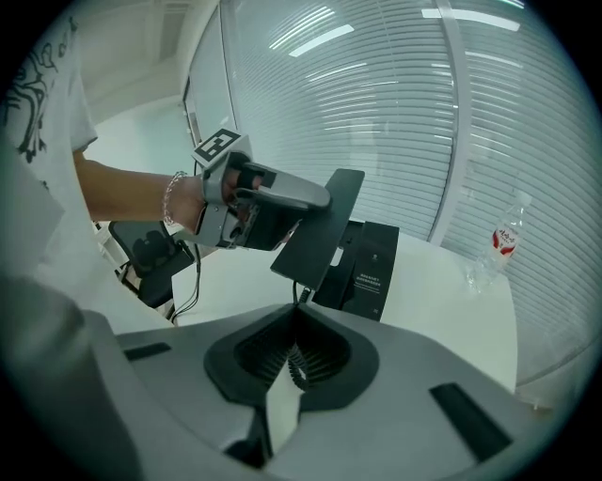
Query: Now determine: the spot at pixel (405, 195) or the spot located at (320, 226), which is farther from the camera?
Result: the spot at pixel (405, 195)
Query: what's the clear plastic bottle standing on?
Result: It's standing on the white table.
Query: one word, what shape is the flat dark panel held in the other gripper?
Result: Rectangular
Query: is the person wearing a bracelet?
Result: Yes, there's a silvery chain bracelet on their wrist.
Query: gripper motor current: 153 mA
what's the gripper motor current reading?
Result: 153 mA
